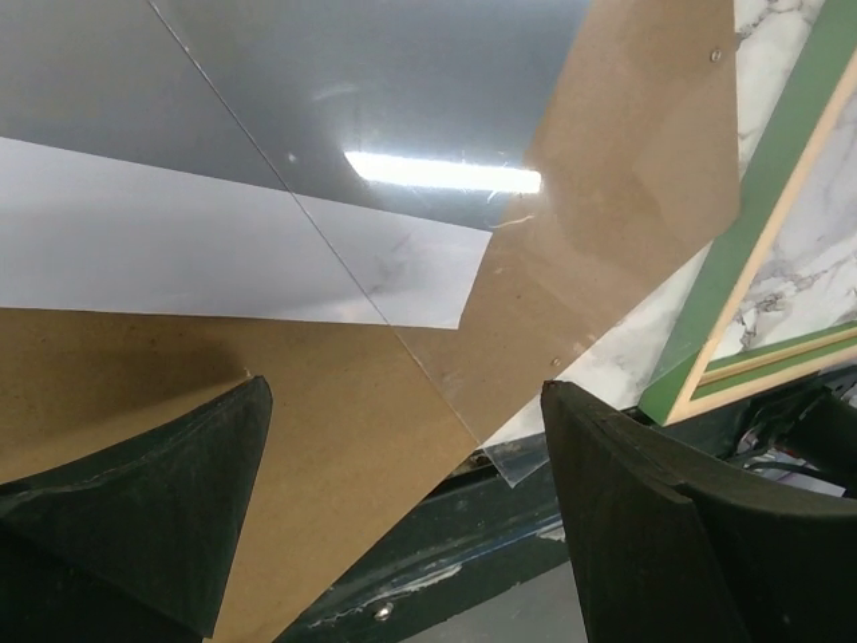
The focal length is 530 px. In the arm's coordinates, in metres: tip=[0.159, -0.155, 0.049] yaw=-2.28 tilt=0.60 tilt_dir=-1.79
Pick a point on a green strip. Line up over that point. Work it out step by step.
Green strip: at (832, 43)
Going straight down, the gripper lands at: (358, 333)
Gap right in the image ≈ 0.212 m
Gap up in the image ≈ 0.074 m
Image right, in the arm's axes = (cos(yaw), sin(yaw)) = (cos(-2.28), sin(-2.28)) = (-0.651, -0.759)
Image up, in the arm's axes = (-sin(yaw), cos(yaw)) = (0.759, -0.651)
Move = gap right × image right + gap up × image up = 0.212 × (-0.651, -0.759) + 0.074 × (0.759, -0.651) = (-0.082, -0.209) m
New position = tip + move = (0.159, -0.155) + (-0.082, -0.209) = (0.077, -0.364) m
Length of the move = √((-0.082)² + (-0.209)²) = 0.225 m
Lined up before moving (within 0.02 m)? 0.225 ≥ 0.02, so no
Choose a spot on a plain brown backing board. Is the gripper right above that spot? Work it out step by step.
Plain brown backing board: at (635, 154)
Going straight down, the gripper lands at: (358, 333)
Gap right in the image ≈ 0.115 m
Gap up in the image ≈ 0.042 m
Image right, in the arm's axes = (cos(yaw), sin(yaw)) = (cos(-2.28), sin(-2.28)) = (-0.651, -0.759)
Image up, in the arm's axes = (-sin(yaw), cos(yaw)) = (0.759, -0.651)
Move = gap right × image right + gap up × image up = 0.115 × (-0.651, -0.759) + 0.042 × (0.759, -0.651) = (-0.043, -0.115) m
New position = tip + move = (0.159, -0.155) + (-0.043, -0.115) = (0.116, -0.270) m
Length of the move = √((-0.043)² + (-0.115)²) = 0.123 m
Lined up (within 0.02 m)? 0.123 ≥ 0.02, so no
